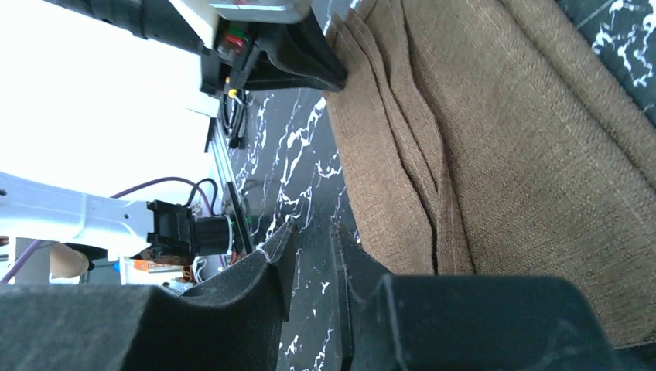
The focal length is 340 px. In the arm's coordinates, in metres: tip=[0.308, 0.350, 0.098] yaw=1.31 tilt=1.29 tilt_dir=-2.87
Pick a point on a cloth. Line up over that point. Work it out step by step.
Cloth: at (495, 135)
Going straight down, the gripper lands at: (423, 226)
Offset right in the image ≈ 0.043 m
Offset up in the image ≈ 0.041 m
Image right, in the arm's axes = (cos(yaw), sin(yaw)) = (cos(1.31), sin(1.31)) = (0.258, 0.966)
Image up, in the arm's axes = (-sin(yaw), cos(yaw)) = (-0.966, 0.258)
Move = offset right × image right + offset up × image up = 0.043 × (0.258, 0.966) + 0.041 × (-0.966, 0.258) = (-0.029, 0.052) m
New position = tip + move = (0.308, 0.350) + (-0.029, 0.052) = (0.279, 0.402) m
Length of the move = √((-0.029)² + 0.052²) = 0.060 m
Lined up before moving (within 0.02 m)? 0.060 ≥ 0.02, so no
